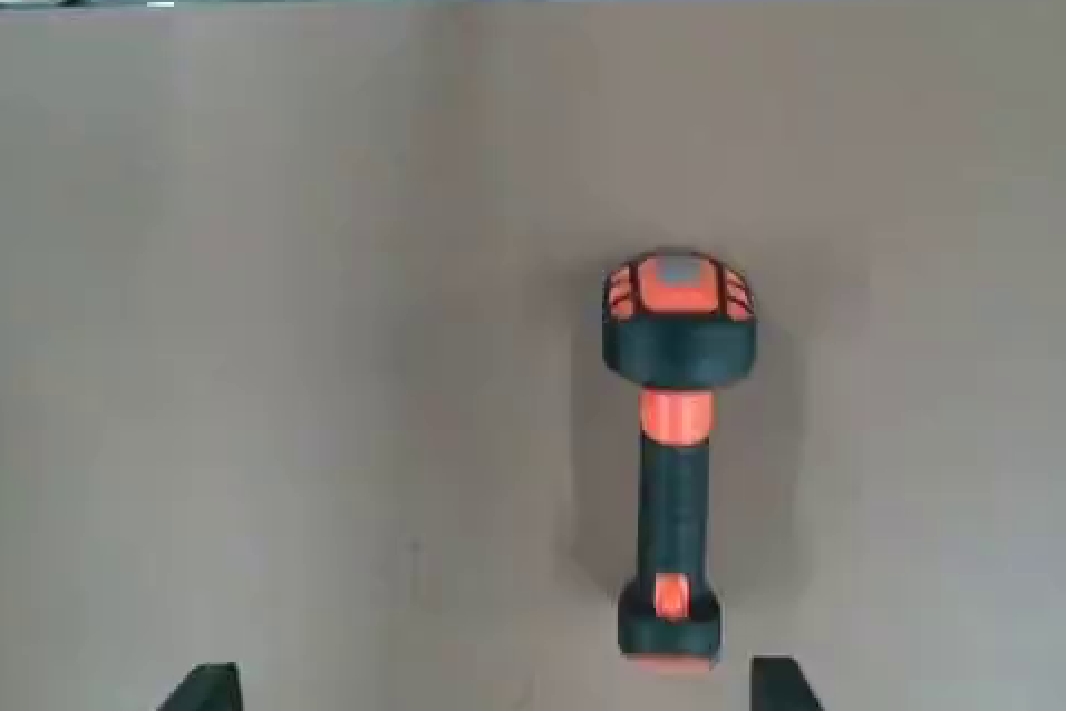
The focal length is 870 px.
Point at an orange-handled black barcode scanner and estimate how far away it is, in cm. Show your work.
Position in the image: (679, 313)
Edges: (679, 250), (679, 667)
Apparent size = 667 − 250 = 417 px
True size ≈ 19.1 cm
Distance from the camera = focal length × true size ÷ apparent size = 870 × 19.1 ÷ 417 = 39.8 cm
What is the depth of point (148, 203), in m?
0.491
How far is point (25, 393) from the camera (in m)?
0.500
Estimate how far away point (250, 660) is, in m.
0.484
